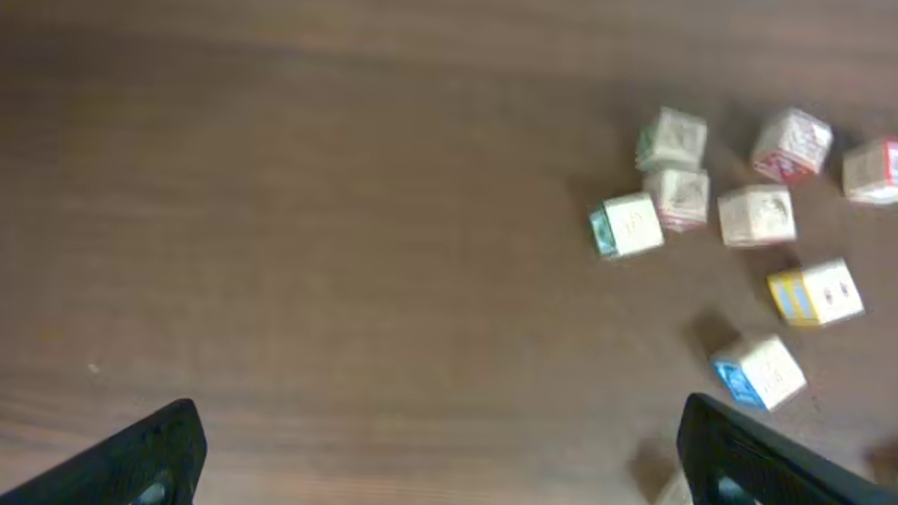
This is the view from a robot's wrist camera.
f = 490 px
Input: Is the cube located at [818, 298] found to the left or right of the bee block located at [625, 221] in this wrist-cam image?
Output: right
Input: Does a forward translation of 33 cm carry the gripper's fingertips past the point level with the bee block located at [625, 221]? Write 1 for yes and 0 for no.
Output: 1
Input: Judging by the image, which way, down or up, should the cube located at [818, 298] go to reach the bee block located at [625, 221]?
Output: up
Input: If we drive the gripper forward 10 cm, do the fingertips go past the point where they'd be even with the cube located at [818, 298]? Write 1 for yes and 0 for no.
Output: 0
